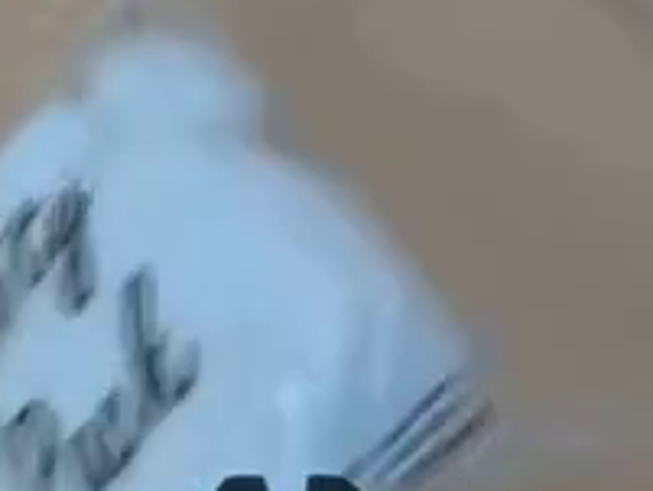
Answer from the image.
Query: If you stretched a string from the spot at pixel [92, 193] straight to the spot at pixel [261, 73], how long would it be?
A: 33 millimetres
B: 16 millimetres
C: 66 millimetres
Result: A: 33 millimetres
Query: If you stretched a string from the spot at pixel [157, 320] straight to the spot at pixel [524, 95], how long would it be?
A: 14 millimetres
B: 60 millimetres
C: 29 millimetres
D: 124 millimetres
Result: B: 60 millimetres
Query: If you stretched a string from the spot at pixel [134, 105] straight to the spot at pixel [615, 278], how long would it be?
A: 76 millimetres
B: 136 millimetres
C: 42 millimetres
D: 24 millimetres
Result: A: 76 millimetres
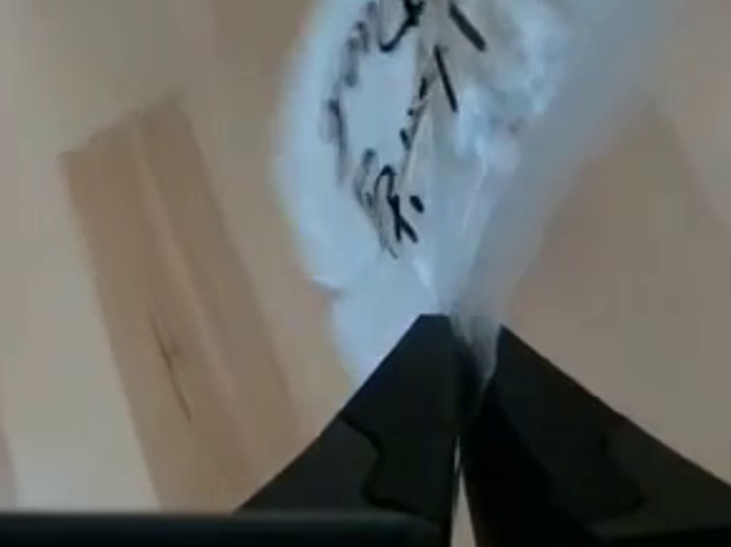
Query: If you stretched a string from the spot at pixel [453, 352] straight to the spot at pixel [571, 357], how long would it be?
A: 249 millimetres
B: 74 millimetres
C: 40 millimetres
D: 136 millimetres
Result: B: 74 millimetres
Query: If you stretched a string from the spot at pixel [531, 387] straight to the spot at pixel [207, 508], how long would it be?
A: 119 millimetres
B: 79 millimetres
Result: A: 119 millimetres
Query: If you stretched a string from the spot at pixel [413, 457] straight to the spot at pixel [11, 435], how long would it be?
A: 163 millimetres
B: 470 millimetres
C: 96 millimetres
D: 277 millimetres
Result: A: 163 millimetres
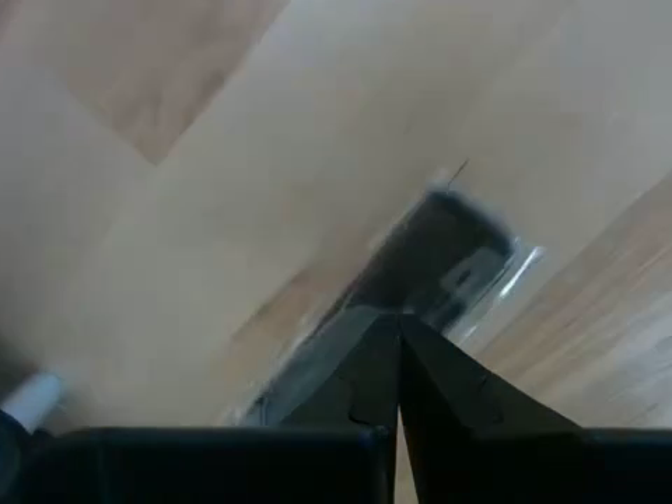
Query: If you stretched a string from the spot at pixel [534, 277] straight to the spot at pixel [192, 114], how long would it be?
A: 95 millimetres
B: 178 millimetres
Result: A: 95 millimetres
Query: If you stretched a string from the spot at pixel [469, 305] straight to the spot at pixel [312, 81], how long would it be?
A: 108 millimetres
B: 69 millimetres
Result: B: 69 millimetres
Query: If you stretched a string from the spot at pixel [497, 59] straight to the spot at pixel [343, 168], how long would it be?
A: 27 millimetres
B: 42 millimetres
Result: B: 42 millimetres
